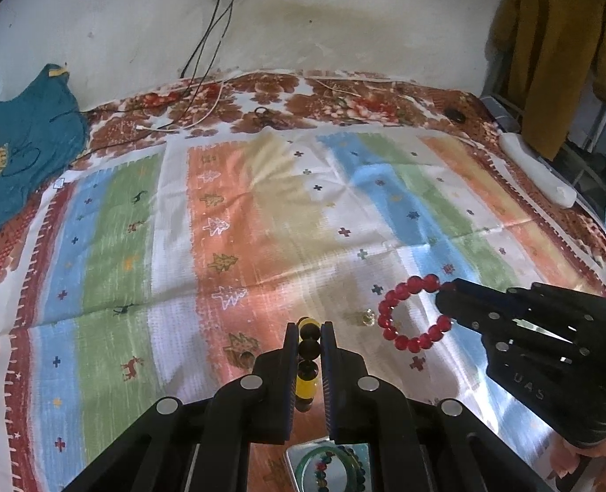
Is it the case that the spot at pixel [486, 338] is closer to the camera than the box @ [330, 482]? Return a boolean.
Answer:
true
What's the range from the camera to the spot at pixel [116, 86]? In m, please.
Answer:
about 0.648 m
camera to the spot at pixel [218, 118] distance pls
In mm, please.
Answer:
about 654 mm
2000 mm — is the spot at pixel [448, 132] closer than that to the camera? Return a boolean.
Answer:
true
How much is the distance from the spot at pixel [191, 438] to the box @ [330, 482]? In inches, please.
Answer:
about 9.1 in
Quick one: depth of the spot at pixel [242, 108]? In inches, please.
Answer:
about 27.4 in
